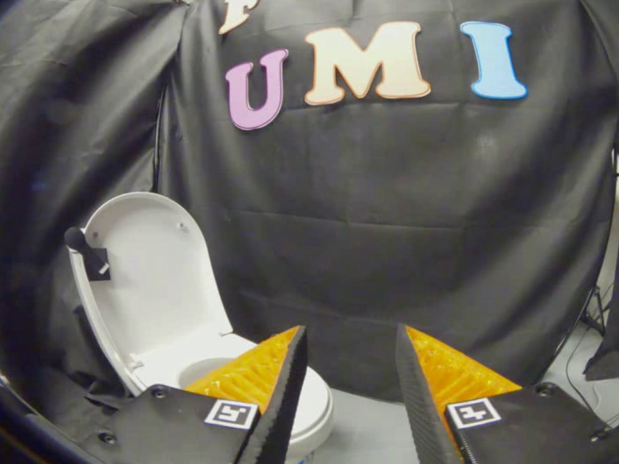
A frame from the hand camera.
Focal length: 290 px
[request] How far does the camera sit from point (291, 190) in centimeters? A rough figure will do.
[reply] 86 cm
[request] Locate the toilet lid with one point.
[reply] (154, 279)
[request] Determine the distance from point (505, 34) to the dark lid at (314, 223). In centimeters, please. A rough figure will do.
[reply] can't see any dark lid
